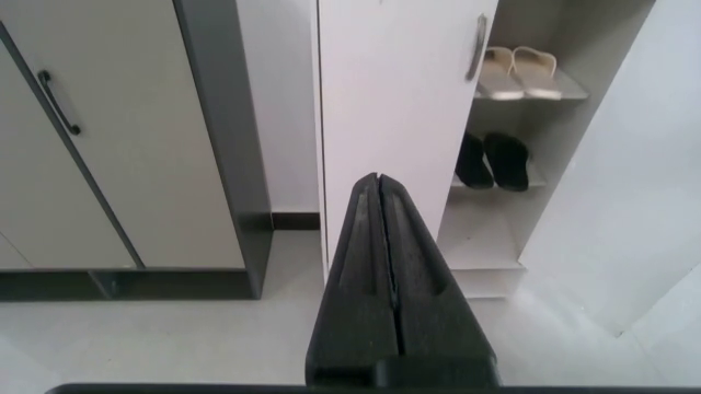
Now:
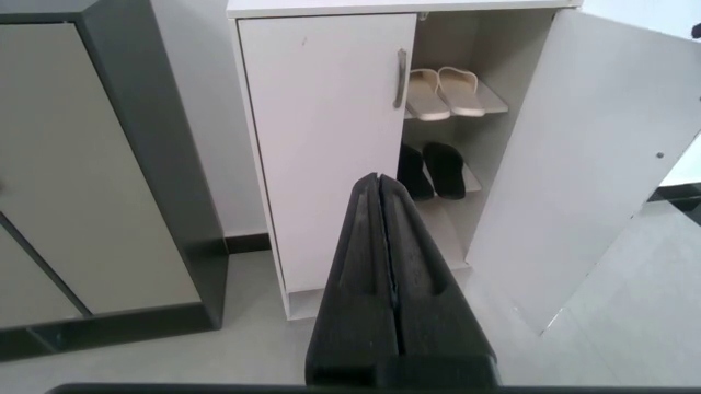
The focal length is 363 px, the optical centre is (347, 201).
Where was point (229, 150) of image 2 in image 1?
[287, 123]
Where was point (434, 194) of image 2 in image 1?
[493, 184]
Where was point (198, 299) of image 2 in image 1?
[243, 266]
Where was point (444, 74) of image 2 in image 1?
[518, 56]
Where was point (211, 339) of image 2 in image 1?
[250, 310]
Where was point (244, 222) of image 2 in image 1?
[293, 199]
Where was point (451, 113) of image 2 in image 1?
[525, 94]
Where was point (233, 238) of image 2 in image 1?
[281, 213]
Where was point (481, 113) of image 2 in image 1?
[558, 96]
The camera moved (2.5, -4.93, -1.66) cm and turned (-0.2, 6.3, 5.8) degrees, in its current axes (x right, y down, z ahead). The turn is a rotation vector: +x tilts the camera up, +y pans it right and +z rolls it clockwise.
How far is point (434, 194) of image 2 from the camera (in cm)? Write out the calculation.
Match in image 1: (493, 184)
Lens distortion: small
With the camera's turn undone = (493, 184) rotated by (0.2, -6.3, -5.8) degrees = (446, 171)
Parallax in y = 171 − 194 = -23 px
Pixels from centre = 171 − 201 = -30 px
Depth = (focal length × move down − pixels from centre × move ahead) ÷ parallax = (363 × (-4.93) − (-30) × (-1.66)) ÷ (-23) = (-1789.59 − 49.8) ÷ (-23) = -1839.39 ÷ (-23) = 80.0 cm
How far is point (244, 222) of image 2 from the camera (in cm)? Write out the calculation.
Match in image 1: (293, 199)
Lens distortion: small
With the camera's turn undone = (293, 199) rotated by (0.2, -6.3, -5.8) degrees = (251, 205)
Parallax in y = 205 − 222 = -17 px
Pixels from centre = 205 − 201 = 4 px
Depth = (focal length × move down − pixels from centre × move ahead) ÷ parallax = (363 × (-4.93) − 4 × (-1.66)) ÷ (-17) = (-1789.59 − (-6.64)) ÷ (-17) = -1782.95 ÷ (-17) = 104.9 cm
